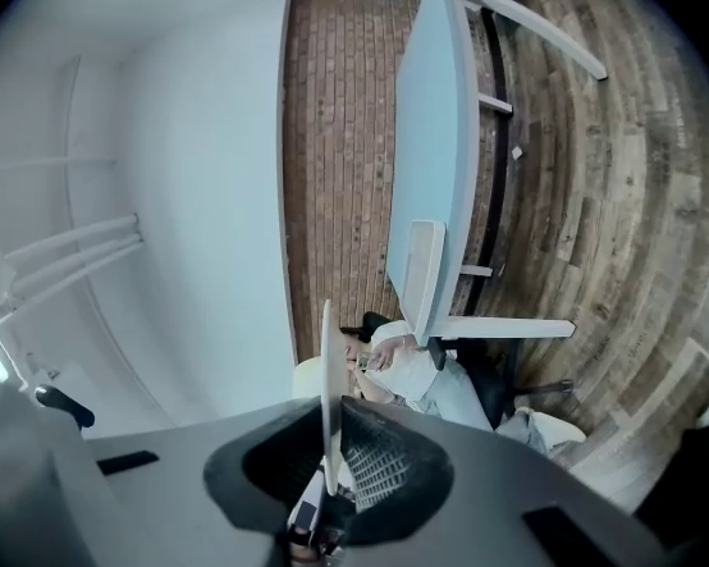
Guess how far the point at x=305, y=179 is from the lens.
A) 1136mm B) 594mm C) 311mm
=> A
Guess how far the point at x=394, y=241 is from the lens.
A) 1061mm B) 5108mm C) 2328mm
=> A
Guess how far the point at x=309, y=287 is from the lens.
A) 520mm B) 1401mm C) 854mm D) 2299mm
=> B
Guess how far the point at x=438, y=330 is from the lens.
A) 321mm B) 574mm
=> B
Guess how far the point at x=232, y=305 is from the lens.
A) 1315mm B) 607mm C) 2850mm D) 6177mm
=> A
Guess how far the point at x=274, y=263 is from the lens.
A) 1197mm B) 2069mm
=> A
